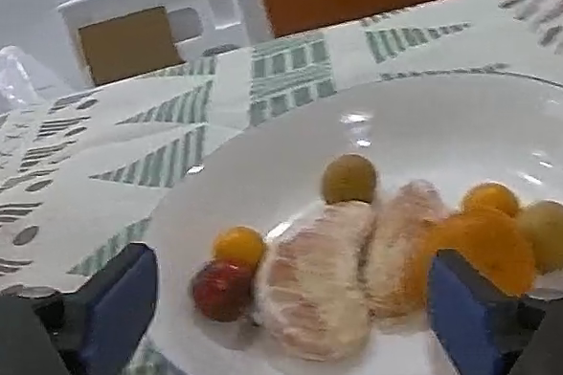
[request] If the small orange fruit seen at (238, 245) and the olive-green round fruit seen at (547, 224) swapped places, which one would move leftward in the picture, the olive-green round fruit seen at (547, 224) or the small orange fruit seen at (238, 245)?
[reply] the olive-green round fruit
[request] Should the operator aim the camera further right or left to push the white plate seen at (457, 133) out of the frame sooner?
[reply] left
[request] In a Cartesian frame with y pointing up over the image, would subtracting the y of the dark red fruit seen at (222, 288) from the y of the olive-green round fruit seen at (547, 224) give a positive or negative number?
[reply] positive
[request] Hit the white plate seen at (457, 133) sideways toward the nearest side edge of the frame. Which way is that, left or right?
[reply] right
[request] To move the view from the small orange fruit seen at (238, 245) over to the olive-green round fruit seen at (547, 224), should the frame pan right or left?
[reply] right
